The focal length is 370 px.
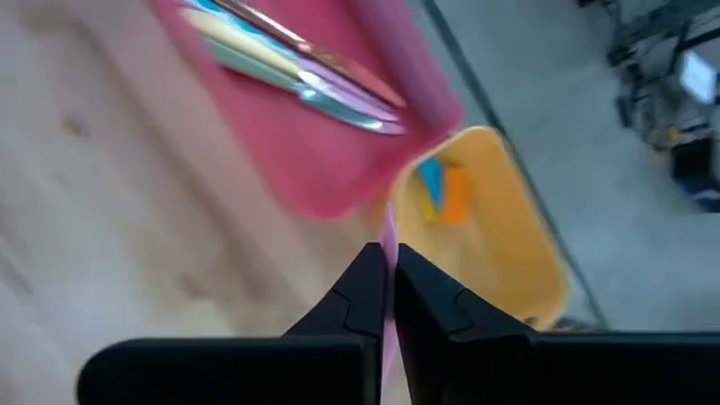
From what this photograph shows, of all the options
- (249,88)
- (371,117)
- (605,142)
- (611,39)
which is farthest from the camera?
(611,39)

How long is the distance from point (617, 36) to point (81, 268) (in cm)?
309.0

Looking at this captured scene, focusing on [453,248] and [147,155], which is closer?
[147,155]

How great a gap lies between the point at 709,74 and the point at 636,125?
31.79 inches

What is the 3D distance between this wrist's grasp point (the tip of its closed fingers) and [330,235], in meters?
0.235

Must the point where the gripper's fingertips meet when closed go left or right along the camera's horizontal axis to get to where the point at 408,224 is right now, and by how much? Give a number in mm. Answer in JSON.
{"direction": "right", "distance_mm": 42}

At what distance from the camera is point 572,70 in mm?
2113

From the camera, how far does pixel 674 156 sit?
252.3 cm

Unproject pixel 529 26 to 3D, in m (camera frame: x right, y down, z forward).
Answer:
(0.936, -0.949, 1.983)

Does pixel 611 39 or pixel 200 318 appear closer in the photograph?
pixel 200 318

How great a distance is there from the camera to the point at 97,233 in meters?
0.259

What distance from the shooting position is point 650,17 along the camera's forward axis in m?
2.469

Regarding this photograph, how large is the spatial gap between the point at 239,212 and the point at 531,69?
2.065 metres

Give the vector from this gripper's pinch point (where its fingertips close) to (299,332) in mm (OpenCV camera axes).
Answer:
(-20, 3, -50)

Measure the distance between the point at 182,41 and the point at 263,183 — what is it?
0.133 meters

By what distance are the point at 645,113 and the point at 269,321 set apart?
9.734 feet

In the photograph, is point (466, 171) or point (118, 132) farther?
point (466, 171)

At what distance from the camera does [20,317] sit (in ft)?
0.768

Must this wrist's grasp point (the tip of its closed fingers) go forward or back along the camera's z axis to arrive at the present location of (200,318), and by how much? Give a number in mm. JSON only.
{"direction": "forward", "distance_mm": 173}

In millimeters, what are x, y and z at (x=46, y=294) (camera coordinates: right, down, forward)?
(-208, 63, 241)

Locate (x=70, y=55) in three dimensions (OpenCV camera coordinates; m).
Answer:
(-0.211, -0.106, 0.265)

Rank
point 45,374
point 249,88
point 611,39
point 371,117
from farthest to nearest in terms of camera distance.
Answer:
point 611,39 → point 371,117 → point 249,88 → point 45,374

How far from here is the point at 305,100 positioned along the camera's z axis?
13.39 inches

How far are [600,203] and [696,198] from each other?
1104mm

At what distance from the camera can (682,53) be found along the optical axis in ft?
8.037

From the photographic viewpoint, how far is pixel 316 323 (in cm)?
6.2

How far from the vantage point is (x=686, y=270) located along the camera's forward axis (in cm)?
240.8
